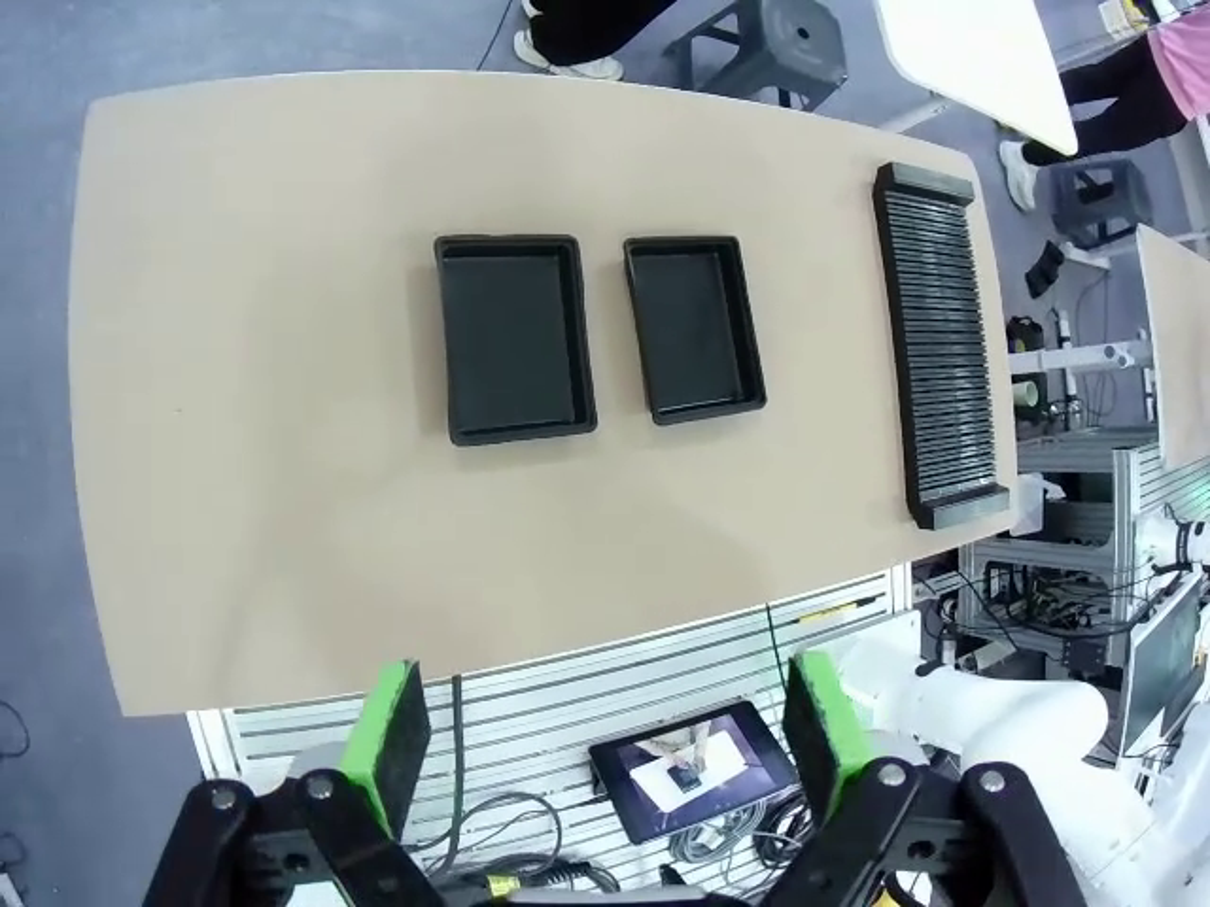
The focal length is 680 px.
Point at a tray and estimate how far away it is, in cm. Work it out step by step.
Location: (700, 354)
Endpoints: (679, 238), (710, 417)
Apparent size = √((710 − 679)² + (417 − 238)²) = 182 px
True size ≈ 18.8 cm
Distance = focal length × true size ÷ apparent size = 680 × 18.8 ÷ 182 = 70.2 cm
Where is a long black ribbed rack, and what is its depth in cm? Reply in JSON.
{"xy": [917, 203], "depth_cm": 81.5}
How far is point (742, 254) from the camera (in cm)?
73.3
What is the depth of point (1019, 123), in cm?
97.5
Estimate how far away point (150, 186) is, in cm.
49.4
